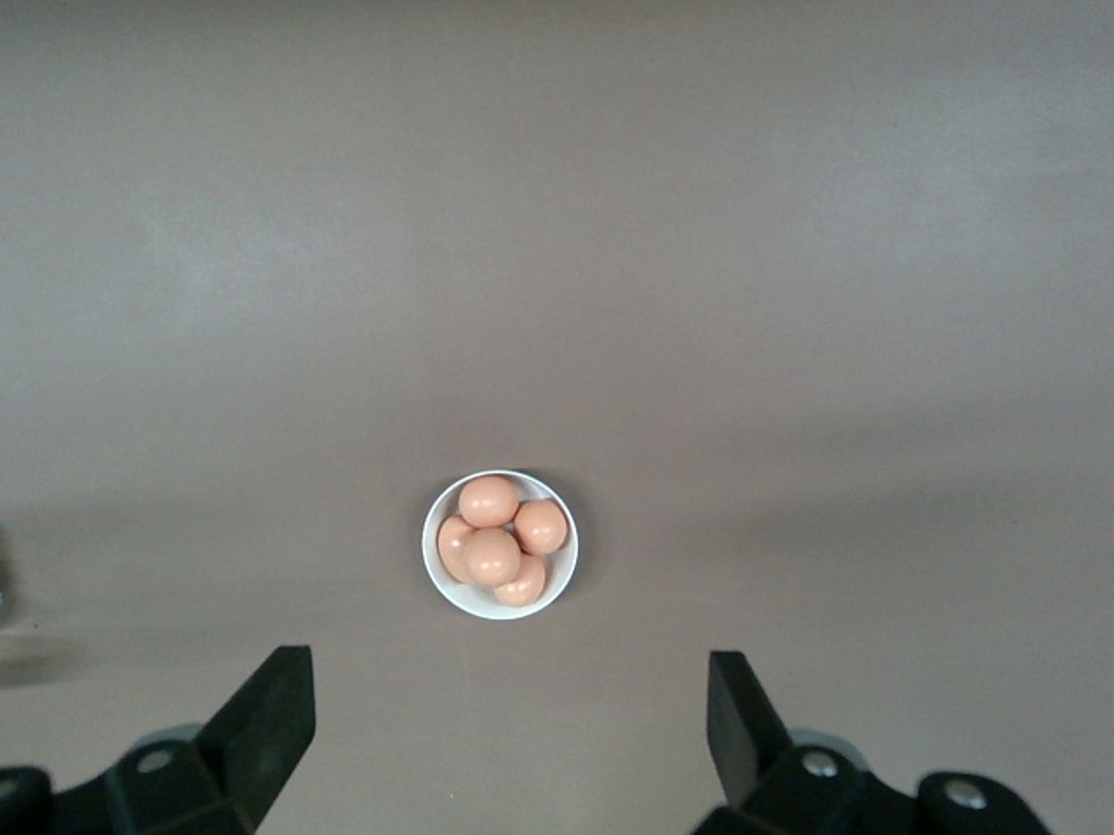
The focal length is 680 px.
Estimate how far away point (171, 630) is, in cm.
57.5
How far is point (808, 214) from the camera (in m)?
0.518
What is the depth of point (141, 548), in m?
0.564
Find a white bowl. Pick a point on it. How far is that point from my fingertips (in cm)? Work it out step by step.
Where the fingertips would meet: at (516, 665), depth ≈ 16.4 cm
White bowl: at (477, 601), depth ≈ 52.8 cm
Ahead = object depth - fingertip depth = 52.8 - 16.4 = 36.4 cm
Right of the fingertips ≈ -5.5 cm
Down from the fingertips ≈ 8.2 cm
Distance = sqrt(ahead^2 + right^2 + down^2) = sqrt(36.4^2 + (-5.5)^2 + 8.2^2) = 37.7 cm
